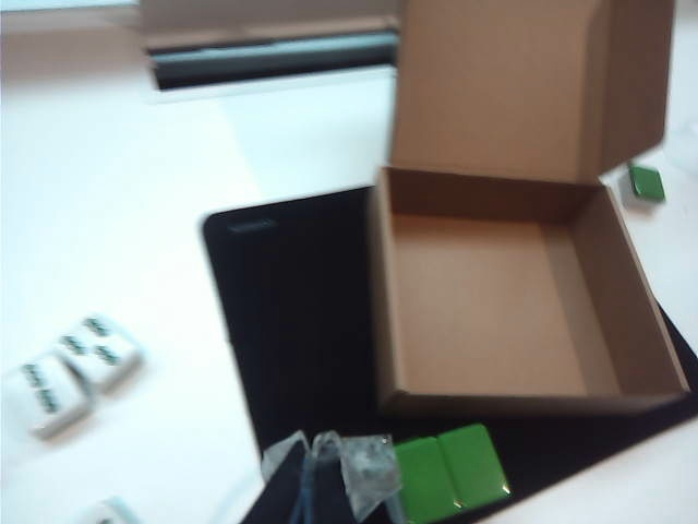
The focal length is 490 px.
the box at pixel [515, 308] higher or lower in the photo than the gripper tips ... higher
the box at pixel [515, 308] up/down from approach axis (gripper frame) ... down 6.0 in
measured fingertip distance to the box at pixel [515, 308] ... 13.6 in
